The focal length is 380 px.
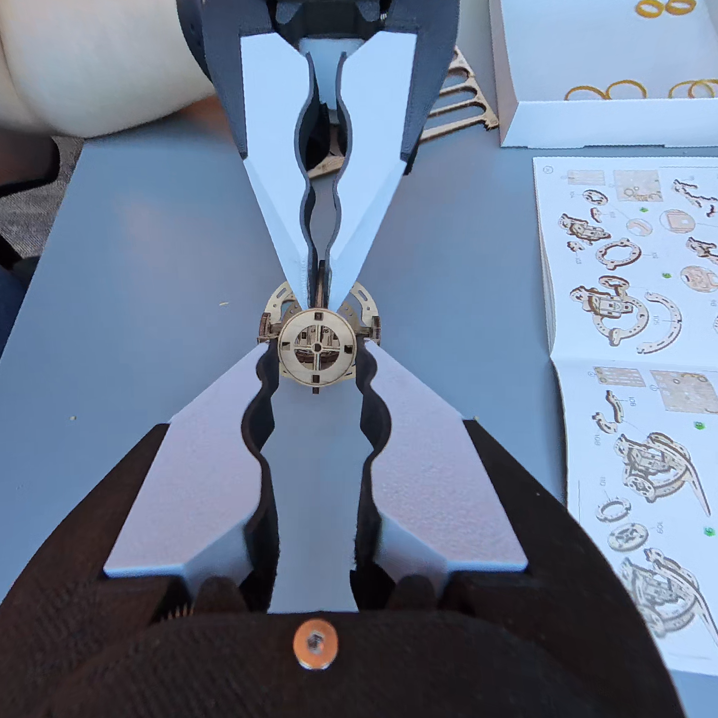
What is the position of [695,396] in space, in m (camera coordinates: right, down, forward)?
(0.176, 0.021, 0.224)

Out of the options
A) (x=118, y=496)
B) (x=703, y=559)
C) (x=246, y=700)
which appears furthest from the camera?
(x=703, y=559)

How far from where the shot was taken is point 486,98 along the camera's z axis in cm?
32.0

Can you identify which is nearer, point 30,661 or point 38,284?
point 30,661

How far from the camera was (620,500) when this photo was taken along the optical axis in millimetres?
206

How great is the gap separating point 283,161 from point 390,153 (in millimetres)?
40

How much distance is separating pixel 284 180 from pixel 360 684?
149 mm

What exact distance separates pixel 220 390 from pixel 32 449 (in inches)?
7.95

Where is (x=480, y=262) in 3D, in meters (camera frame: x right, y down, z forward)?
(0.076, -0.062, 0.265)

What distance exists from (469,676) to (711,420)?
0.239 m

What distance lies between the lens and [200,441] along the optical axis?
0.276ft

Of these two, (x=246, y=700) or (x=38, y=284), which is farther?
(x=38, y=284)

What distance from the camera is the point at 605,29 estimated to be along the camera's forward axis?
345mm

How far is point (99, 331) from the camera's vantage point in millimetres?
241

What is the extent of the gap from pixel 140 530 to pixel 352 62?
16.1 cm

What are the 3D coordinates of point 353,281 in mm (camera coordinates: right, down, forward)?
(-4, -30, 157)

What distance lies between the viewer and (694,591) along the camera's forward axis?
0.196m

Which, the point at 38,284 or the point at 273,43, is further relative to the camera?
the point at 38,284

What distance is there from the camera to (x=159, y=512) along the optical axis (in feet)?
0.220

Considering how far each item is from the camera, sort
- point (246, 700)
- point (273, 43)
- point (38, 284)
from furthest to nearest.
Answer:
1. point (38, 284)
2. point (273, 43)
3. point (246, 700)

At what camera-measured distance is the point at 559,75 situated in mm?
326

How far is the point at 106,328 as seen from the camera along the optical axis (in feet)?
0.794

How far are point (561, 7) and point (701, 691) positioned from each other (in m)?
0.474
